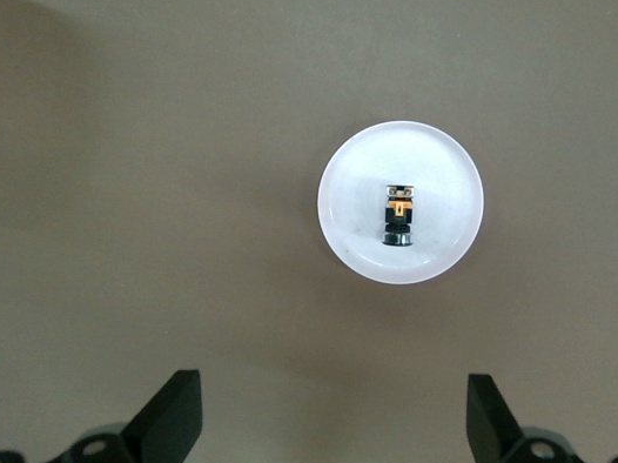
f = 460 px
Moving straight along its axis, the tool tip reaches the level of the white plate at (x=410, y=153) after 35.6 centimetres.
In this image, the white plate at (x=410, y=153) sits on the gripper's right.
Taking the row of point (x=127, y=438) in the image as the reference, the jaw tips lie above it.
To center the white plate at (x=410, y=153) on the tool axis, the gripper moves 6.1 centimetres to the right and 9.3 centimetres up.
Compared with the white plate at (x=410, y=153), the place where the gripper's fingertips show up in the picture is lower.
